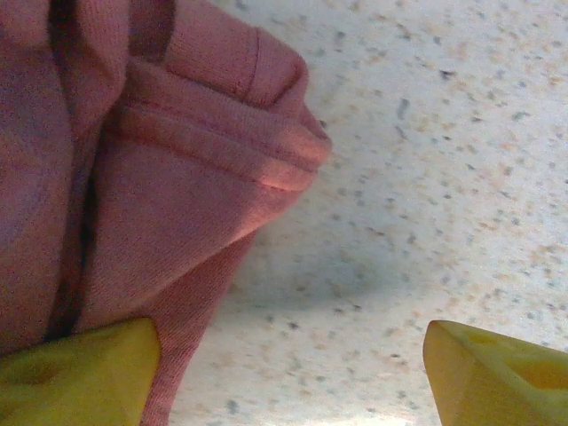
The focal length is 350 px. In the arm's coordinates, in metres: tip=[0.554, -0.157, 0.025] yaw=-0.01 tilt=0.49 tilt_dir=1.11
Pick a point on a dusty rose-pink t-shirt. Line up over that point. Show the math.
Dusty rose-pink t-shirt: pixel (160, 177)
Where the gripper would land: (281, 326)
Gap right in the picture ≈ -0.031 m
Gap up in the picture ≈ 0.044 m
Picture right, in the arm's axes = (cos(yaw), sin(yaw)) = (cos(-0.01), sin(-0.01)) = (1.000, -0.010)
Picture up, in the arm's axes = (-sin(yaw), cos(yaw)) = (0.010, 1.000)
Move = gap right × picture right + gap up × picture up = -0.031 × (1.000, -0.010) + 0.044 × (0.010, 1.000) = (-0.031, 0.044) m
Goal = tip + move = (0.554, -0.157) + (-0.031, 0.044) = (0.523, -0.113) m
Length of the move = √((-0.031)² + 0.044²) = 0.054 m
Lined up before the move (within 0.02 m)? 0.054 ≥ 0.02, so no
